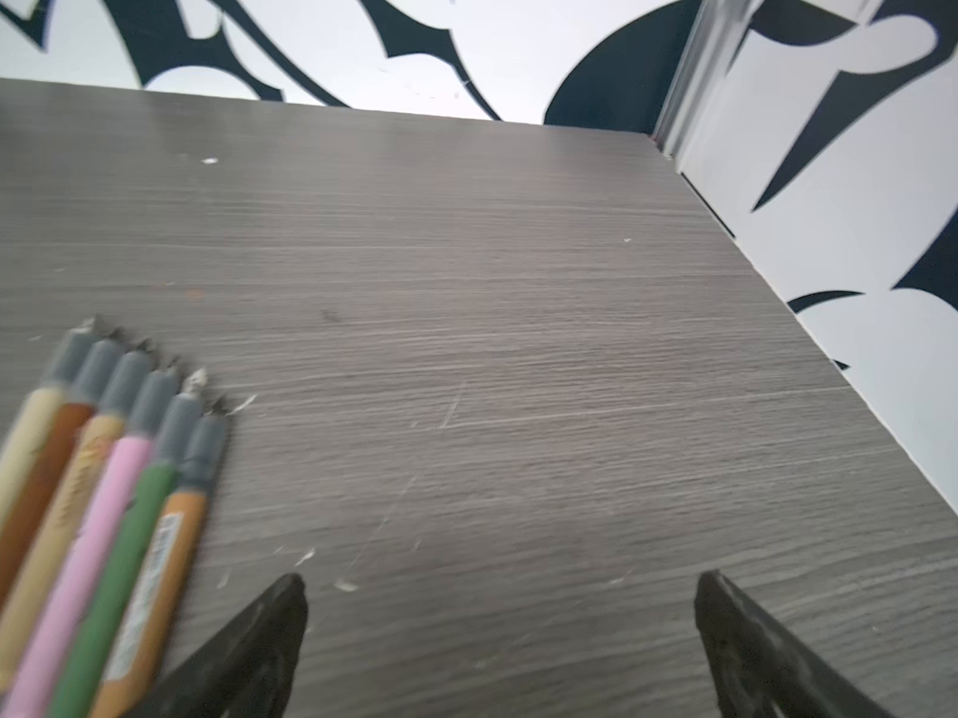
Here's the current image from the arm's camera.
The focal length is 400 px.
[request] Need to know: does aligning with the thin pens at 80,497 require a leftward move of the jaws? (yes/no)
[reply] yes
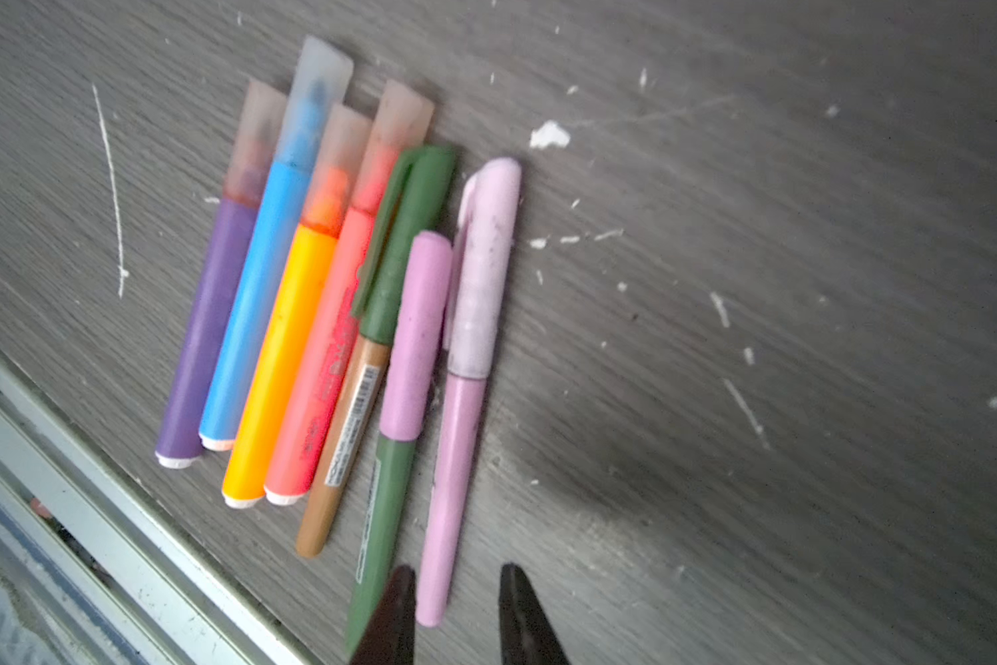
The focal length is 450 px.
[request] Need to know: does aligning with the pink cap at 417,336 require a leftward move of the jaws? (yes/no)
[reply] yes
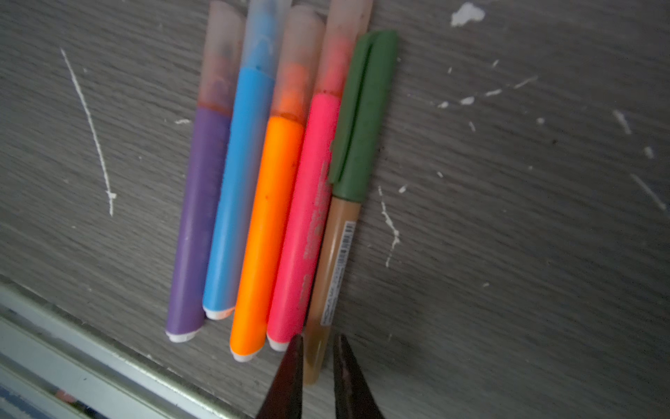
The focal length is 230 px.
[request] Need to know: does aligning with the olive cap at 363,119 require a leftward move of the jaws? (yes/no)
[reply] no
